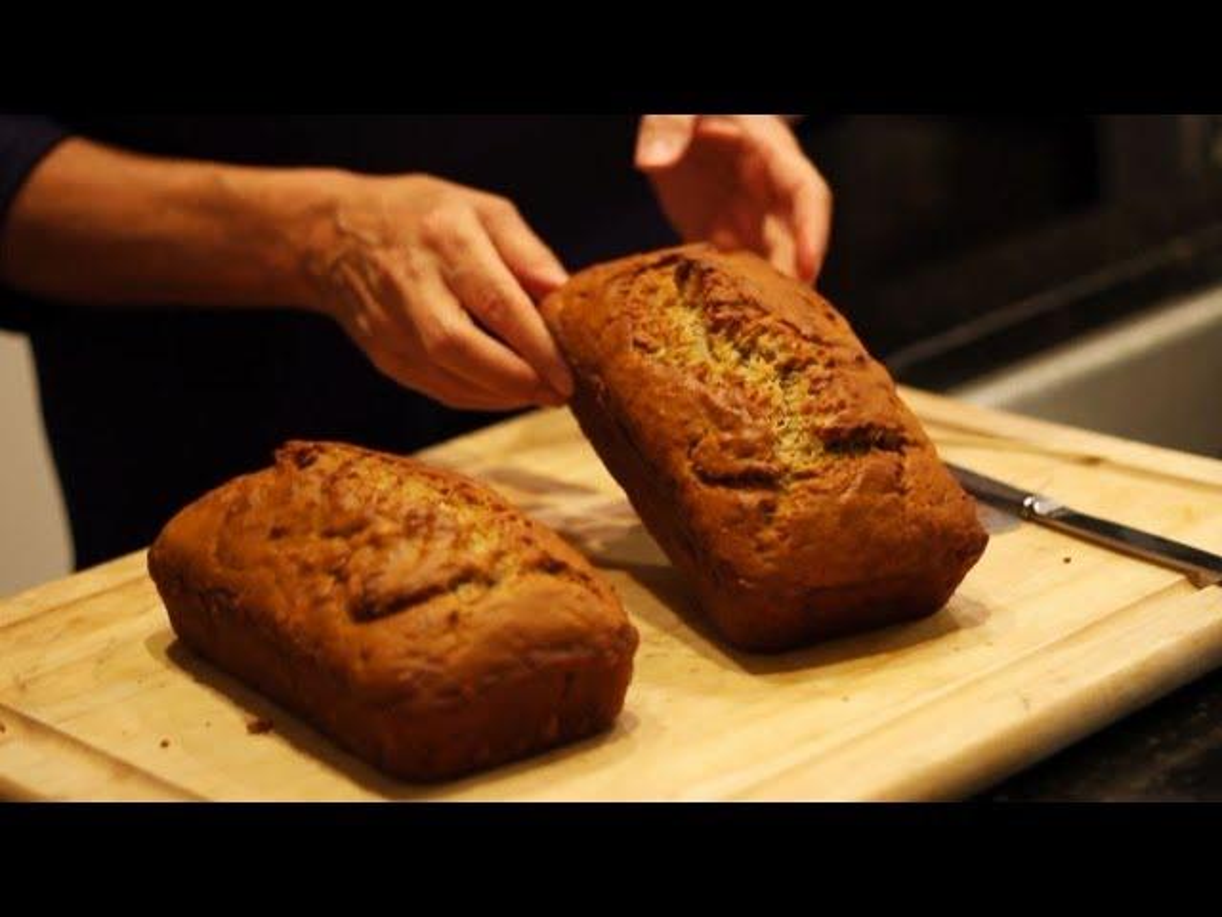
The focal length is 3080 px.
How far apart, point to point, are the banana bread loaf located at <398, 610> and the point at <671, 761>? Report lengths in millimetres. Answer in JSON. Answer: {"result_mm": 116}
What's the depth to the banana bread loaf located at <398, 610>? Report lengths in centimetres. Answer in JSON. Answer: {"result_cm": 114.7}
